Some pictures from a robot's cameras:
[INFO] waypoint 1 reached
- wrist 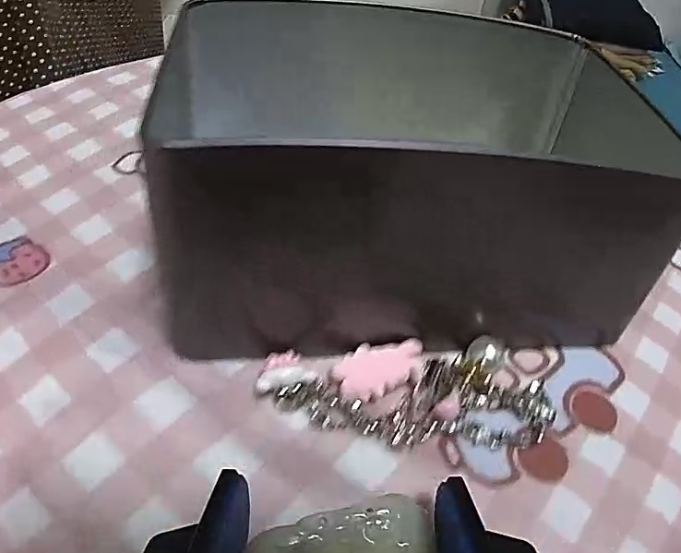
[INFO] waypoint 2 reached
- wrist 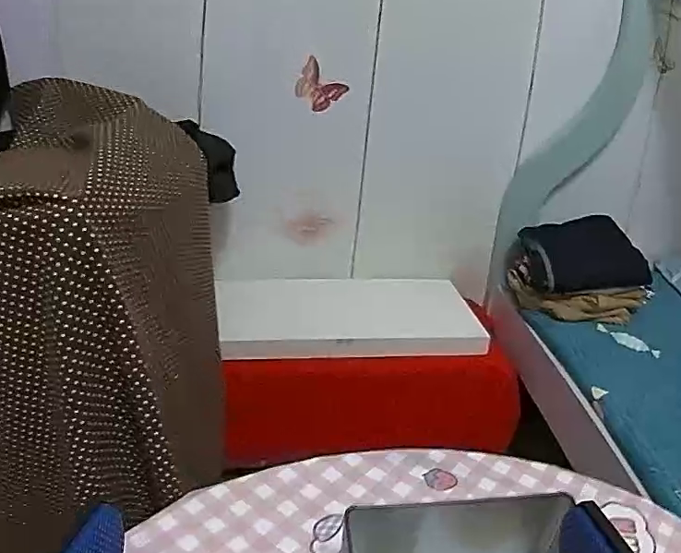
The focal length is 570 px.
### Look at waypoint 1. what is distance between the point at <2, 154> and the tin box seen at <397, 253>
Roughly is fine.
185 millimetres

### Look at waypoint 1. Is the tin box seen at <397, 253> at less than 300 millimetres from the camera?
yes

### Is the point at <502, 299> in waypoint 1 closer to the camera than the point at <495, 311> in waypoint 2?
yes

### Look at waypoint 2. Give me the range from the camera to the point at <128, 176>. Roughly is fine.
699 millimetres

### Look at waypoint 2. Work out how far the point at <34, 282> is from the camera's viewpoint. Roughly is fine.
575 millimetres

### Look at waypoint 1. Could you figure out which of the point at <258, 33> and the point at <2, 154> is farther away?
the point at <2, 154>

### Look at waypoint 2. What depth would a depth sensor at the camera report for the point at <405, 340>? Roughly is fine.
1212 millimetres

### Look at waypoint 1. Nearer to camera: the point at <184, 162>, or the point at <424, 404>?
the point at <184, 162>

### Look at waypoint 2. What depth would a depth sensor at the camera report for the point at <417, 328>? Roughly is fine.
1257 millimetres

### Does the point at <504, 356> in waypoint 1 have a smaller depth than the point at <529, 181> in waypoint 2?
yes

